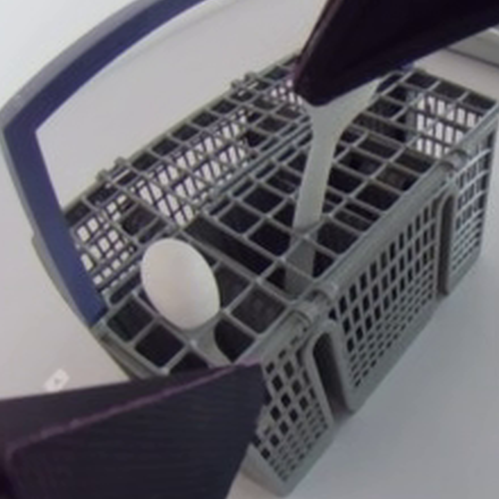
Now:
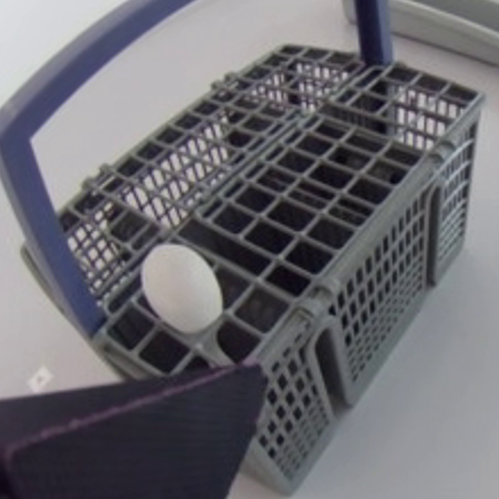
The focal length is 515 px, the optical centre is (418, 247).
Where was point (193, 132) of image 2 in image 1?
[210, 130]
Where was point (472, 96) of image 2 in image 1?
[490, 105]
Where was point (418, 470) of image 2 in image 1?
[430, 476]
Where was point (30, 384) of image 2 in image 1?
[46, 386]
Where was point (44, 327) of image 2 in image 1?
[56, 325]
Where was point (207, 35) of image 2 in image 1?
[224, 37]
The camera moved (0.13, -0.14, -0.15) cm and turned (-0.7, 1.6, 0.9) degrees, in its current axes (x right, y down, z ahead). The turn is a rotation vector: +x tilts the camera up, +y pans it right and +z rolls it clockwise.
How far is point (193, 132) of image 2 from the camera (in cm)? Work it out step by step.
Match in image 1: (210, 130)
Lens distortion: too large to triangulate
Estimated depth ≈ 25.1 cm
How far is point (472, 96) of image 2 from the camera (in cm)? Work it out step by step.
Match in image 1: (490, 105)
Lens distortion: too large to triangulate
Estimated depth ≈ 27.3 cm
